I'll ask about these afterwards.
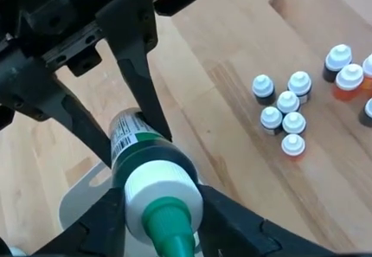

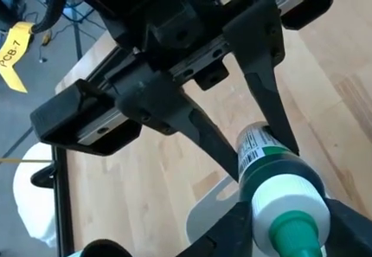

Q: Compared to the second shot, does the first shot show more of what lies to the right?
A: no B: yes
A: B
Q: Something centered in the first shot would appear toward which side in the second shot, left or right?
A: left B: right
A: B
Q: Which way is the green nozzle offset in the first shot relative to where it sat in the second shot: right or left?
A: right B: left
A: B
